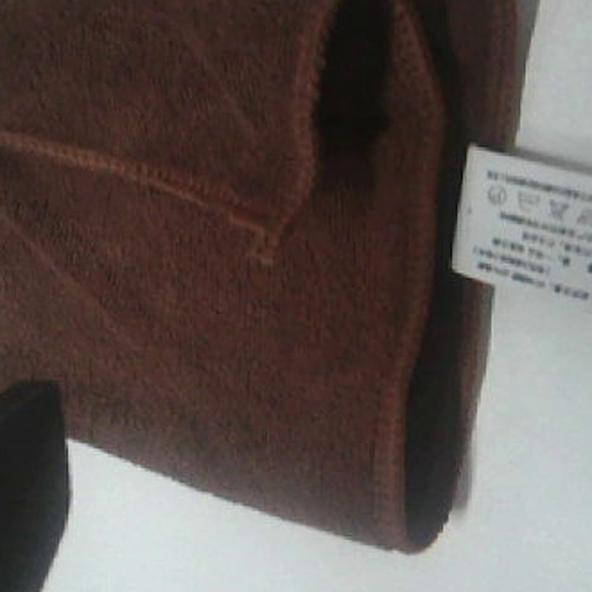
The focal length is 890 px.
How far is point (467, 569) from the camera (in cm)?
19.3
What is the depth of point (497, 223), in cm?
17.6
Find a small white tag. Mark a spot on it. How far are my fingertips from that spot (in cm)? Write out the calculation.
Where the fingertips would meet: pixel (382, 444), depth ≈ 12.0 cm
Small white tag: pixel (546, 230), depth ≈ 17.2 cm
Forward = object depth - fingertip depth = 17.2 - 12.0 = 5.2 cm
Right of the fingertips ≈ 3.2 cm
Down from the fingertips ≈ -2.8 cm
Straight-line distance = √(forward² + right² + down²) = √(5.2² + 3.2² + (-2.8)²) = 6.7 cm
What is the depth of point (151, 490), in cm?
22.9
